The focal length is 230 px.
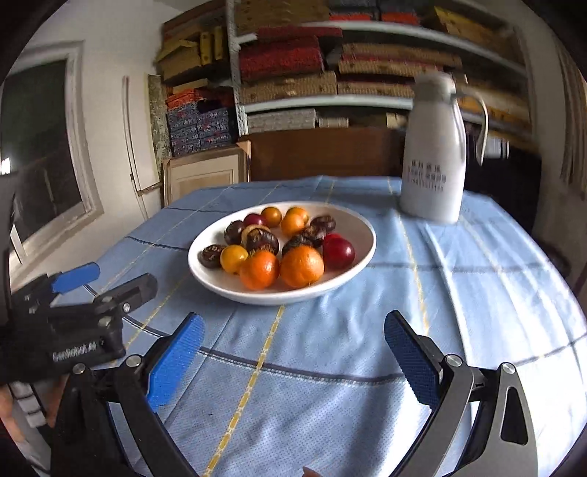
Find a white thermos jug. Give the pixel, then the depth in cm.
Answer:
(433, 154), 33.2 cm

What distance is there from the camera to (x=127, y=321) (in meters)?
0.23

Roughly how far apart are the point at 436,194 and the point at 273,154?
100.1 cm

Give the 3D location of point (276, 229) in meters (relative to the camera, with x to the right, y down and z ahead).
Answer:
(-0.032, -0.036, 0.386)

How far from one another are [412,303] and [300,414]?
0.17m

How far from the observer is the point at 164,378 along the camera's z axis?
0.07 metres

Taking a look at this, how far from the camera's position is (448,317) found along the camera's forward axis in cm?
20.0

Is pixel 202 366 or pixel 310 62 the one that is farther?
pixel 310 62

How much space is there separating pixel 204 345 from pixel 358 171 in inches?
44.78

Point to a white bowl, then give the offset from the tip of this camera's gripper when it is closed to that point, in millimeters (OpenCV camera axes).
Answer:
(361,224), offset (100, -75, 201)

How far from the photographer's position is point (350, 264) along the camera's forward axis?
268mm

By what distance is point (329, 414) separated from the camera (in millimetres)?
140

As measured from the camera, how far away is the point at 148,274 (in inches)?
5.02

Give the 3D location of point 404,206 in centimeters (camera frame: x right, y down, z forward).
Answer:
(23.3, -9.3, 43.8)

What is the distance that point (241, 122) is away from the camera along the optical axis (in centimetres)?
113.9

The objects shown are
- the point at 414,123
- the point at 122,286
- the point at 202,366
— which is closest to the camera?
the point at 122,286

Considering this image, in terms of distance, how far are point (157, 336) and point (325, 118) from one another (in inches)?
49.43

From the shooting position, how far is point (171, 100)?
1.16 metres

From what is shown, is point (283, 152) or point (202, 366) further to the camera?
point (283, 152)
